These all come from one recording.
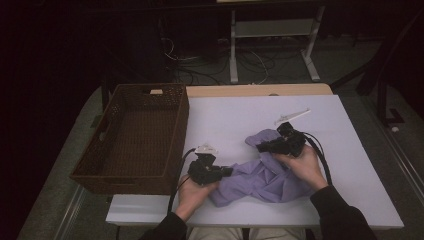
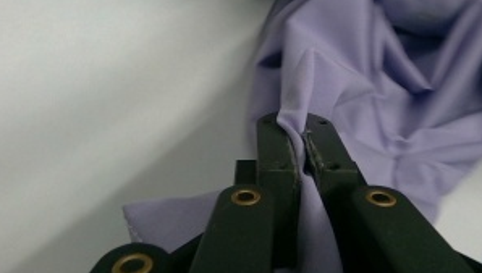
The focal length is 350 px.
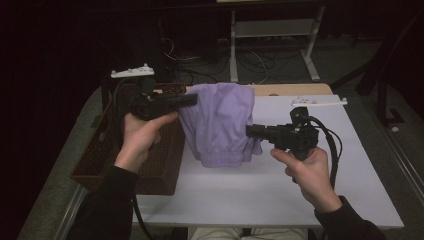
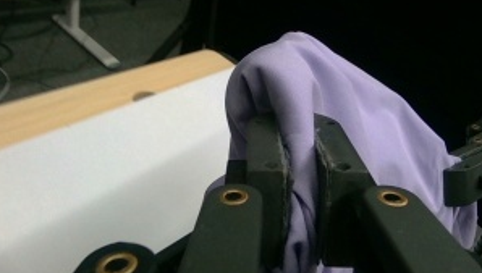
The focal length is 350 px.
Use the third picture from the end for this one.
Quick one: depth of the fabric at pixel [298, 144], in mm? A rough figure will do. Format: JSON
{"estimate_mm": 97}
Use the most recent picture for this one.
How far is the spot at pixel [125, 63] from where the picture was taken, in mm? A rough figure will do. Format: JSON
{"estimate_mm": 1794}
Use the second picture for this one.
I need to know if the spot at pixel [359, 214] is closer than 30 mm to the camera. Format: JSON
{"estimate": false}
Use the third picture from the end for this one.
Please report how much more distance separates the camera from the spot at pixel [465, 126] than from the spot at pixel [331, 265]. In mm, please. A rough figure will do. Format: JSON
{"estimate_mm": 120}
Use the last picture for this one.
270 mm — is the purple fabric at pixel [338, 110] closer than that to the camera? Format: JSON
{"estimate": true}
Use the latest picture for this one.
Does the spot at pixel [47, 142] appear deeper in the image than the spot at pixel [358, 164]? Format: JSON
{"estimate": true}
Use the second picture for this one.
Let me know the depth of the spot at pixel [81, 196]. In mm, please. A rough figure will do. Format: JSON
{"estimate_mm": 132}
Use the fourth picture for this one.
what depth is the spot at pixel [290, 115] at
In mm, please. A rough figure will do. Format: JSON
{"estimate_mm": 97}
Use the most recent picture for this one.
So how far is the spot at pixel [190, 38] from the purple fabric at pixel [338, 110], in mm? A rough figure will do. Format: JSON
{"estimate_mm": 1681}
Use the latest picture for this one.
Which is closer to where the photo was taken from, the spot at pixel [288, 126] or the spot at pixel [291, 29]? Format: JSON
{"estimate": "spot at pixel [288, 126]"}
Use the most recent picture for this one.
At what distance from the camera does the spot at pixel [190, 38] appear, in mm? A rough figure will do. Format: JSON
{"estimate_mm": 1724}
